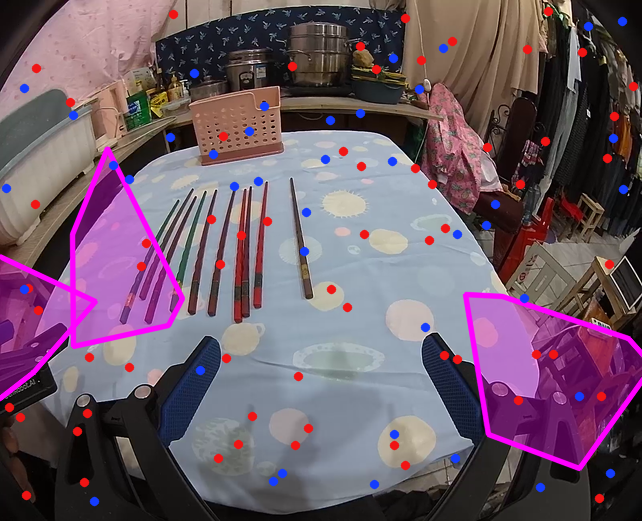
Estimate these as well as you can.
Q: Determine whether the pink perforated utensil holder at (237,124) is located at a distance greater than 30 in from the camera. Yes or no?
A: no
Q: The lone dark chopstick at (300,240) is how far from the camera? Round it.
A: 11 in
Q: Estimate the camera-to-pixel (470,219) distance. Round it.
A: 55 in
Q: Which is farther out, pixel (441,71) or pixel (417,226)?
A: pixel (441,71)
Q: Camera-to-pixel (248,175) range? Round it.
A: 16 in
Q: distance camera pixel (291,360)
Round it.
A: 8 in
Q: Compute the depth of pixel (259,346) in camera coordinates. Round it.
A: 8 in
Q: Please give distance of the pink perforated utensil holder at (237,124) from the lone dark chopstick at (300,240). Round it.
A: 13 in
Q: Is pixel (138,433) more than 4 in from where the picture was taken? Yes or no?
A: no
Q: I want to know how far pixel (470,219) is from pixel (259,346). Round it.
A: 64 in
